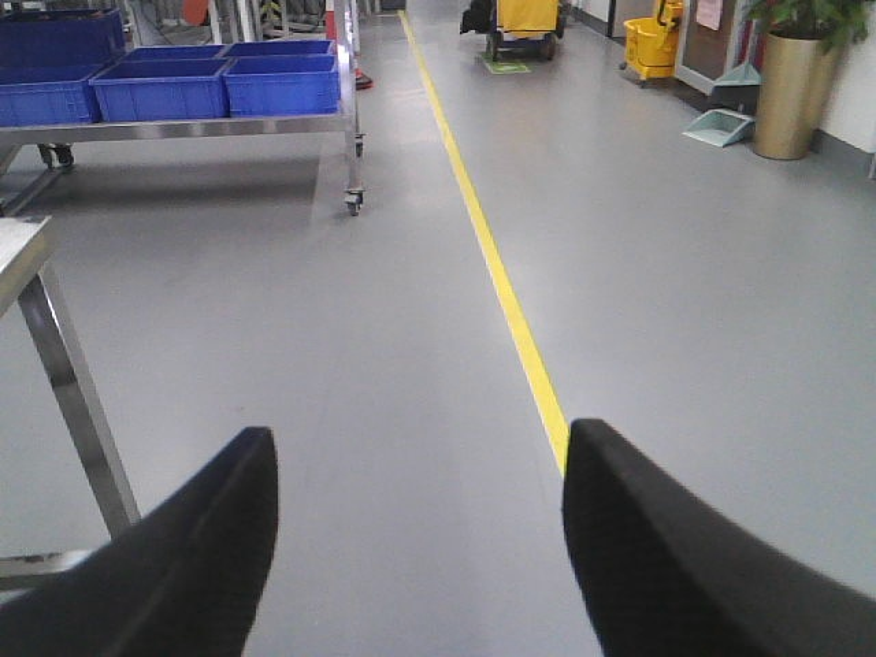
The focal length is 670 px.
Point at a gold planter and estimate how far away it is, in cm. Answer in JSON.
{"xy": [791, 91], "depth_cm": 306.6}
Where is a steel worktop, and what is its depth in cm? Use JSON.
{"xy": [23, 245], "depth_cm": 83.1}
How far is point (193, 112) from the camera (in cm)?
262.4
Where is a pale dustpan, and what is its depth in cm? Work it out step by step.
Location: (719, 127)
Endpoints: (696, 119), (748, 136)
Apparent span = √((748 - 696)² + (136 - 119)²) = 55 px
Actual span ≈ 28.9 cm
Distance from the camera = focal length × actual span / apparent span = 670 × 28.9 / 55 = 352.1 cm
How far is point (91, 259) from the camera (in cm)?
250.7
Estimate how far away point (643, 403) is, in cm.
162.4
